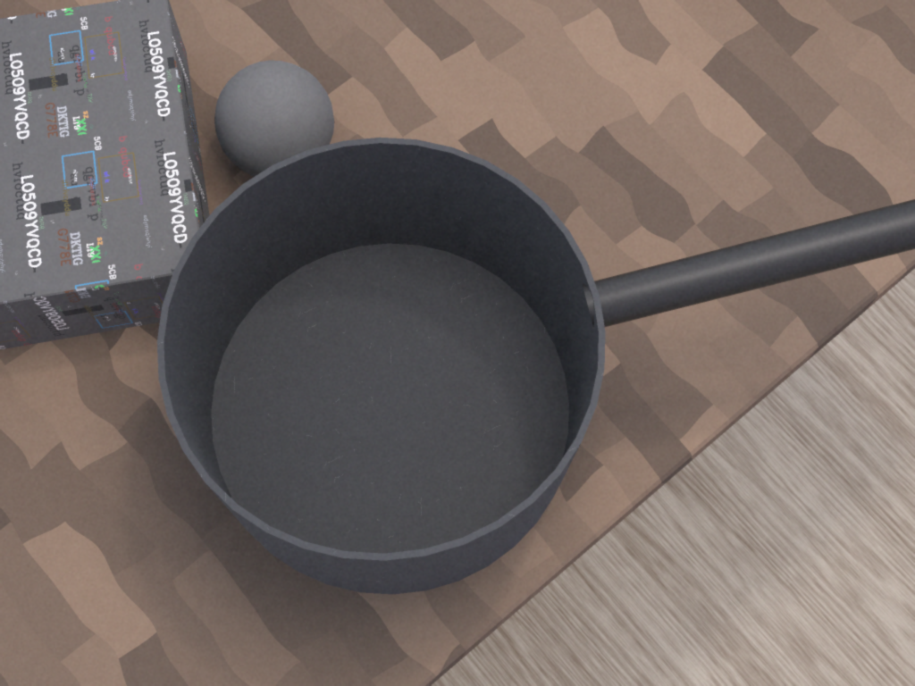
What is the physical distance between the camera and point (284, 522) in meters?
0.674

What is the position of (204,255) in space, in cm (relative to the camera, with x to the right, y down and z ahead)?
(-11.9, -4.1, 62.0)

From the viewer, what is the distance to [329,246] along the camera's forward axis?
2.343 ft

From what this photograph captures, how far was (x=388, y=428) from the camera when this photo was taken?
2.268 ft

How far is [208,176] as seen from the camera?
743mm

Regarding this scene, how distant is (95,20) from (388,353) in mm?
236

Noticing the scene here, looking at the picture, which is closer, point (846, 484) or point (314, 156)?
point (314, 156)

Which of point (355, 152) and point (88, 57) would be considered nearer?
point (355, 152)

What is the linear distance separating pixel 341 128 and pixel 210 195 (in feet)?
0.275

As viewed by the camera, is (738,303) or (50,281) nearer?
(50,281)

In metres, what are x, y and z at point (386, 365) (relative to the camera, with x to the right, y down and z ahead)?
(-0.038, 0.012, 0.703)

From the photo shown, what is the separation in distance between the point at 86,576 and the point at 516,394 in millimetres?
239

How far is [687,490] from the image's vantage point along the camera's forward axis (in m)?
1.471

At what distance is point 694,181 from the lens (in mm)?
745

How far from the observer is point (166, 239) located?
664mm

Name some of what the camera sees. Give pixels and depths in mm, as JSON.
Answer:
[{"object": "pot", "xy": [416, 352], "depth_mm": 705}]

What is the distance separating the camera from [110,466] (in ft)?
2.253

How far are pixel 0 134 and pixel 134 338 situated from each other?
12.5cm
